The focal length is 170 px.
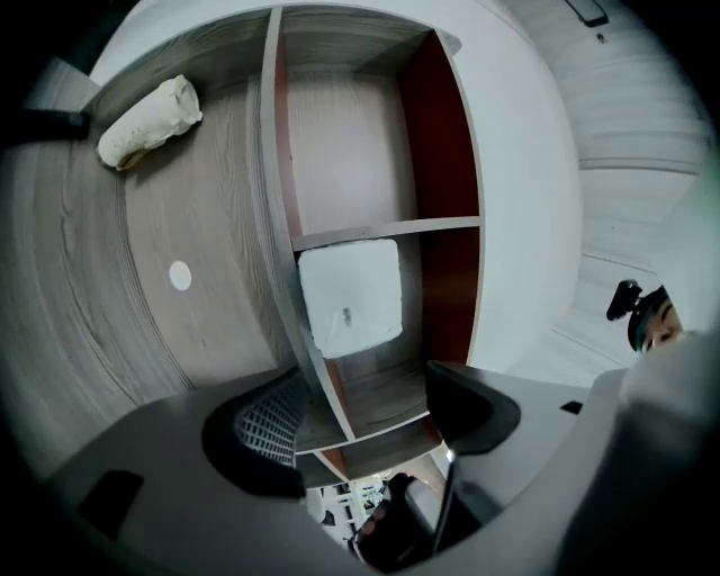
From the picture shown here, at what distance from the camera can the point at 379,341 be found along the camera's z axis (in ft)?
0.42

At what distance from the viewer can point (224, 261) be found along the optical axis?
228 mm

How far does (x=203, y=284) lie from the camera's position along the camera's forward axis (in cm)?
22.5

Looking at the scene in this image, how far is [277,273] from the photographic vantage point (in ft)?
0.84

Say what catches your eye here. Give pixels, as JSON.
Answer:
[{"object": "pale rolled cloth", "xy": [150, 120]}]

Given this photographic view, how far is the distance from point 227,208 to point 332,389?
29.5 centimetres

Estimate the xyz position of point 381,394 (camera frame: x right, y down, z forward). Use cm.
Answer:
(4.1, 22.0, 30.8)

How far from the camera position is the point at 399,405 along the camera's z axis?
0.908 feet

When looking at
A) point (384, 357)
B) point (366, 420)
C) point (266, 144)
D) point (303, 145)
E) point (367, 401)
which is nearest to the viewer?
point (266, 144)

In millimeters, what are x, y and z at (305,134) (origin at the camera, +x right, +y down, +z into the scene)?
(-88, -238, 207)

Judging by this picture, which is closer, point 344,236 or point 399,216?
point 344,236

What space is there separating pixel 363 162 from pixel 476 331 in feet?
1.05

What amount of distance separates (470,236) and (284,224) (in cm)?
20.9

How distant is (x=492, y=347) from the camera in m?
0.46

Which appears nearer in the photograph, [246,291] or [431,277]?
[246,291]

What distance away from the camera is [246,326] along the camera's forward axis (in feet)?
0.86

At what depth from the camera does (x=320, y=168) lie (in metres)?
0.23

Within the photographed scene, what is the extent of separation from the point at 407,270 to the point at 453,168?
18.5 cm
